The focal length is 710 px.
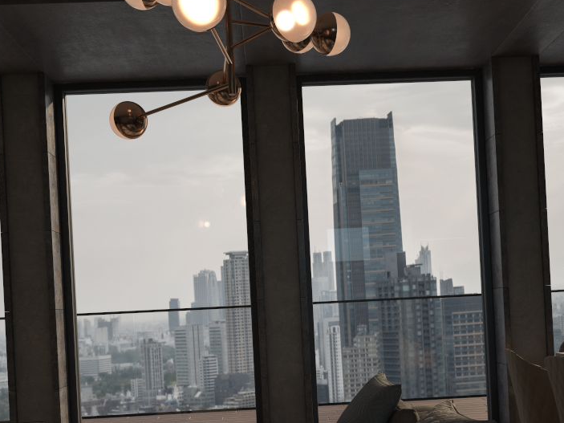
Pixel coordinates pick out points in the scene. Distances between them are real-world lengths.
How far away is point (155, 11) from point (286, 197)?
1.65 metres

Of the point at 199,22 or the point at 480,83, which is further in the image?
the point at 480,83

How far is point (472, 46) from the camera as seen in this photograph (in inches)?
215

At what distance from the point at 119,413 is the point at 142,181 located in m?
1.87

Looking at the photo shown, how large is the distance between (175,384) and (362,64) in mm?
2934

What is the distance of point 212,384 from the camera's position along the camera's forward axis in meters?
5.60

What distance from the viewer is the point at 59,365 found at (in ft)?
17.5

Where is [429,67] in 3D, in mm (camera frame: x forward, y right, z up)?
(5885, 1190, 1147)

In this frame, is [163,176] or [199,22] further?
[163,176]

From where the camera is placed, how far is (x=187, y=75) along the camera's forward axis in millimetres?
5826

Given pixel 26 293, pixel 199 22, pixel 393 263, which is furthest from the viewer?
pixel 393 263

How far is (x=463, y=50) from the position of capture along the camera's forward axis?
5562mm

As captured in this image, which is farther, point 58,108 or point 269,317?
point 58,108

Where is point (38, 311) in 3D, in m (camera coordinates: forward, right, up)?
(5.39, -1.86, -0.76)

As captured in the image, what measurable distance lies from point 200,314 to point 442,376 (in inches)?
79.9

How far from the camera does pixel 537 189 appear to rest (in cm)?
559

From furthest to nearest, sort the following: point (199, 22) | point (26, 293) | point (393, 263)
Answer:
point (393, 263) > point (26, 293) > point (199, 22)

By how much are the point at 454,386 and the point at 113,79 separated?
12.1 feet

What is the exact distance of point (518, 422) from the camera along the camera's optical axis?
17.5 ft

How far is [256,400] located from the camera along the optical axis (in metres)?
5.54

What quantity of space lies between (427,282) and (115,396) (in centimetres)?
268

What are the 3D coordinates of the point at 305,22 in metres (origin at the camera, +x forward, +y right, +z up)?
(2.87, 0.09, 0.72)

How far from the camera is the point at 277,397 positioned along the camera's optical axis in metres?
5.33
